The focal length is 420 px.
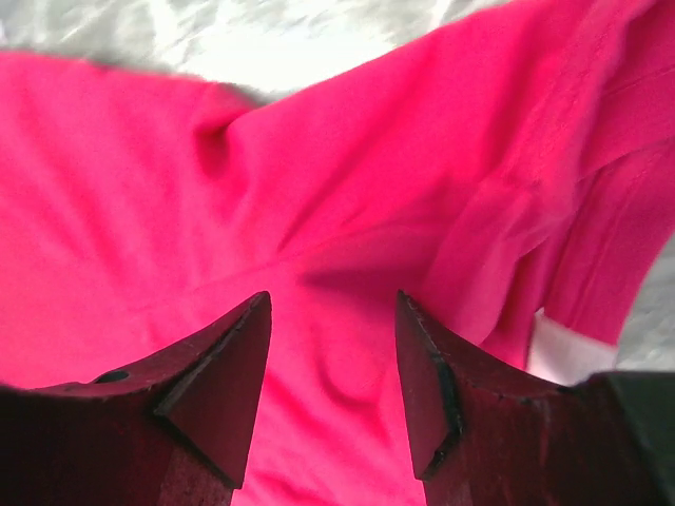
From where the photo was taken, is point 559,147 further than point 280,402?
No

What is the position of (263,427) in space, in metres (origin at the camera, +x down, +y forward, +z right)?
(0.087, 0.203, -0.040)

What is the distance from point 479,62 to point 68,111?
172 mm

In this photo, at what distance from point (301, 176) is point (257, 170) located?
0.054 ft

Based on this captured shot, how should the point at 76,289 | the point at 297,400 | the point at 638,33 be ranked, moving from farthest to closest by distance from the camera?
the point at 76,289 > the point at 297,400 > the point at 638,33

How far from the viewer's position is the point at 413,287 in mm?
153

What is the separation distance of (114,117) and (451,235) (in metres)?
0.147

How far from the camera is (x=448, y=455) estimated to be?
0.070m

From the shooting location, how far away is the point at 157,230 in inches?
7.44

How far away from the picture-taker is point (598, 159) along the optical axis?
0.410 ft

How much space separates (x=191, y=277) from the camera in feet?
0.623

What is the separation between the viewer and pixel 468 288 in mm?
137

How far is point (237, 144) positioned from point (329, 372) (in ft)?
0.336

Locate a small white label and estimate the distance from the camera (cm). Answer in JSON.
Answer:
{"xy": [565, 353], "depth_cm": 14.7}

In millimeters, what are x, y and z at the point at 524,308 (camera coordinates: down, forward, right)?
(21, 148, 64)

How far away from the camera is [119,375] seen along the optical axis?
75 millimetres

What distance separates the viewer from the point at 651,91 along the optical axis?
0.117 m

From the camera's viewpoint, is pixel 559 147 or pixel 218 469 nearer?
pixel 218 469
